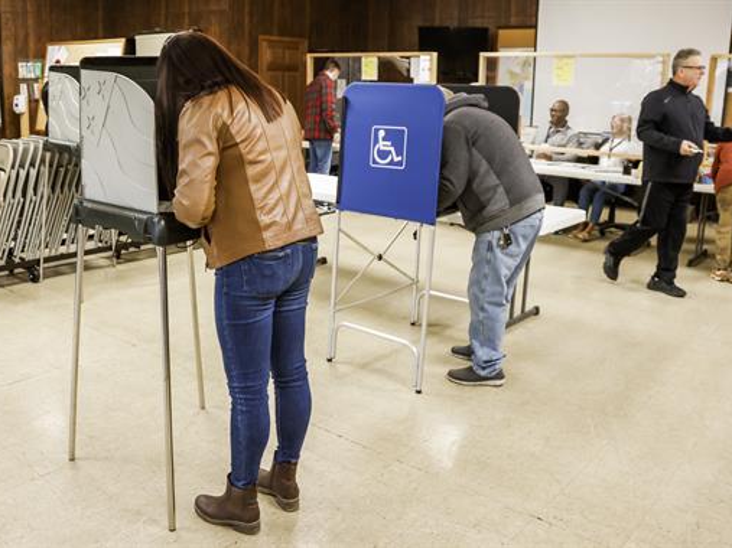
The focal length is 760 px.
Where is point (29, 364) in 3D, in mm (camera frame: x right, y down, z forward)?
(-1523, 409, 3512)

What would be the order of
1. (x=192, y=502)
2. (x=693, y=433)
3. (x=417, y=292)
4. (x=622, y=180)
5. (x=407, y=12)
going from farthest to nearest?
1. (x=407, y=12)
2. (x=622, y=180)
3. (x=417, y=292)
4. (x=693, y=433)
5. (x=192, y=502)

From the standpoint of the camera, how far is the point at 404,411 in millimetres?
3112

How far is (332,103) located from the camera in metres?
7.37

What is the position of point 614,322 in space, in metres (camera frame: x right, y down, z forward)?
(1.42, 0.28, 4.33)

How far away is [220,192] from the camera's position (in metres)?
1.95

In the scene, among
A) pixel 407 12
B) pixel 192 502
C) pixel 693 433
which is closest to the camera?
pixel 192 502

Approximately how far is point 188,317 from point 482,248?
1.83 meters

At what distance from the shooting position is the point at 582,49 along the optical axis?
8339 mm

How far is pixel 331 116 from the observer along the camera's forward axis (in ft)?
24.0

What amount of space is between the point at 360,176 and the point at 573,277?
2.50m

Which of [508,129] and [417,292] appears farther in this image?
[417,292]

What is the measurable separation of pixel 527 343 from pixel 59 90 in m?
2.97

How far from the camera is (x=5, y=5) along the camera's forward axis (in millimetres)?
9154

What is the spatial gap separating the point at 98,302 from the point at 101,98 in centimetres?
242

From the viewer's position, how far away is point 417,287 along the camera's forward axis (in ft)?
14.6

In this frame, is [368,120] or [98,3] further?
[98,3]

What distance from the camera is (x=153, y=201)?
2.13m

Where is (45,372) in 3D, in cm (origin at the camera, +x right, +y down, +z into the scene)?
(-141, 44, 341)

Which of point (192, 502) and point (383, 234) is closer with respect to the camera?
point (192, 502)

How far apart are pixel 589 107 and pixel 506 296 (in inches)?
179

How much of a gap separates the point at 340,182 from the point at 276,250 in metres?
1.53

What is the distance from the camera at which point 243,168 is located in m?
1.92
